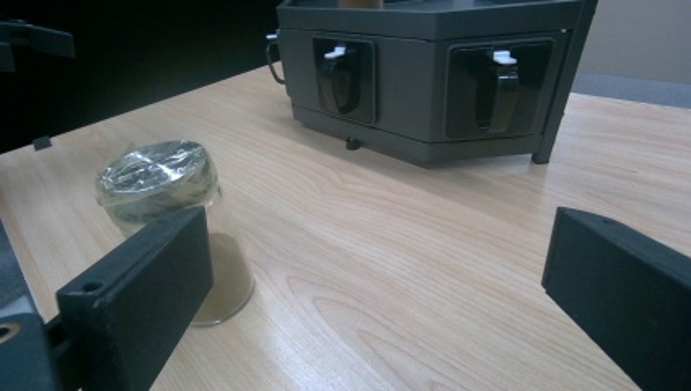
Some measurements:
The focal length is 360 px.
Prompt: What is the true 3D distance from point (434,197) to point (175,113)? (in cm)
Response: 53.0

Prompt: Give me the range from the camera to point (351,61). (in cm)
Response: 39.1

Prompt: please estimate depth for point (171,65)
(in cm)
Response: 77.3

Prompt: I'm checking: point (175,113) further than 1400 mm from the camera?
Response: nope

